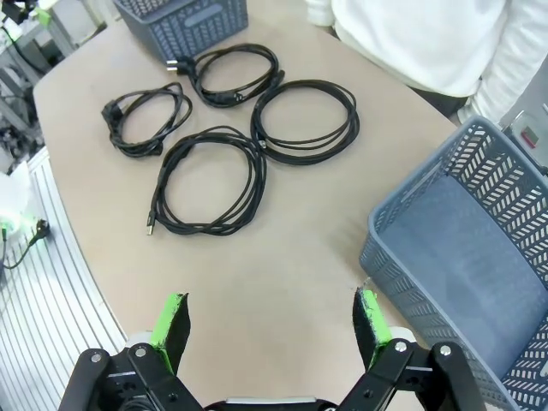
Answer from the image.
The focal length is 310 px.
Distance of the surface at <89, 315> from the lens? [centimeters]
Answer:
approx. 52.9 cm
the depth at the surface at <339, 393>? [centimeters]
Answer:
approx. 32.4 cm
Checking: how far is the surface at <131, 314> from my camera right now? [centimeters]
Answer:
approx. 38.3 cm
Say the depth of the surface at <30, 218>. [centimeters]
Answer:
approx. 61.4 cm
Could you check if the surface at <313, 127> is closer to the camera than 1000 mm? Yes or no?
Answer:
yes
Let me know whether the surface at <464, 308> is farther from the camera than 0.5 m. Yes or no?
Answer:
no
